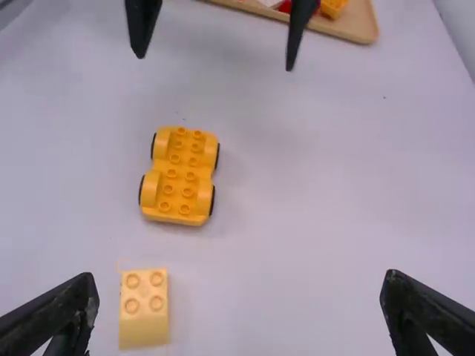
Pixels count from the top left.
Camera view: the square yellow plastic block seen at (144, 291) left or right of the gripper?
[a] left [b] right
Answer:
a
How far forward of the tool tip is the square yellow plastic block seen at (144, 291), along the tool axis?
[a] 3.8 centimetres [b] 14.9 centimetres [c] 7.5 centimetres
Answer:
c
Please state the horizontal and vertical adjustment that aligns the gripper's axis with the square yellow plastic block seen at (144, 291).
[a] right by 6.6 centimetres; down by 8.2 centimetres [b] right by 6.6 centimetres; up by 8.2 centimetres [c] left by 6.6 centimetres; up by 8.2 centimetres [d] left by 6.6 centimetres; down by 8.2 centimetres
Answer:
d
